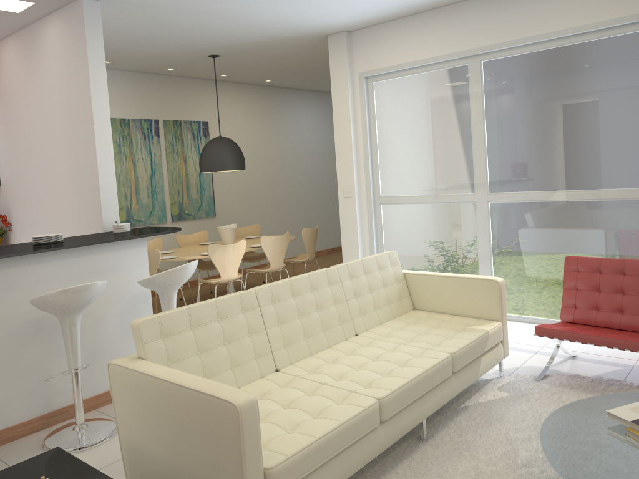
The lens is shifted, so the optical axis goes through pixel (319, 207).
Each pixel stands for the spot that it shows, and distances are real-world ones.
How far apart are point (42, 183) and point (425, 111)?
13.0 ft

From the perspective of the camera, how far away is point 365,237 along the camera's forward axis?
6480 millimetres

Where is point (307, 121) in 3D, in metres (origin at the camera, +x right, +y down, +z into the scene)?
(-0.23, -1.61, 10.49)

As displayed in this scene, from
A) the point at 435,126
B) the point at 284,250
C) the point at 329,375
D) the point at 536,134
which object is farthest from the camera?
the point at 284,250

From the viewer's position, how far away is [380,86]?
6238 mm

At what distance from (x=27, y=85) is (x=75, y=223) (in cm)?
154

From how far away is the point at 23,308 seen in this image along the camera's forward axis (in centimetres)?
363

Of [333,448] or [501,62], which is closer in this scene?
[333,448]

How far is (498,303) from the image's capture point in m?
3.97

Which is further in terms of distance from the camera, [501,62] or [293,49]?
[293,49]

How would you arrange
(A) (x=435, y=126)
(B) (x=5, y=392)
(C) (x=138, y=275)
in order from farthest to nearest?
1. (A) (x=435, y=126)
2. (C) (x=138, y=275)
3. (B) (x=5, y=392)

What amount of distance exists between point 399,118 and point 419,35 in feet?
2.92

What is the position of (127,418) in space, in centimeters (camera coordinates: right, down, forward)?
(-91, 100, 262)

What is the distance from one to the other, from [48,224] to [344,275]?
3.21 meters

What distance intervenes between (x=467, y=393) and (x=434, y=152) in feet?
9.20

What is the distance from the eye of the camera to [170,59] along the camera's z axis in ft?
23.5

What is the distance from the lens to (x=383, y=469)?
290cm

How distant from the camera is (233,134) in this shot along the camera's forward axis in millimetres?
9095

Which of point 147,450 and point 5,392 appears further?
point 5,392

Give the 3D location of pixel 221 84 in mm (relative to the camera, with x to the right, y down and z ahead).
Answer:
(-1577, -1977, 8921)

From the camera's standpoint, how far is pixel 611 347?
355 cm

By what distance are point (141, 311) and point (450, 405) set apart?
2387 mm

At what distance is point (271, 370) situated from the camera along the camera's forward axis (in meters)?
3.20
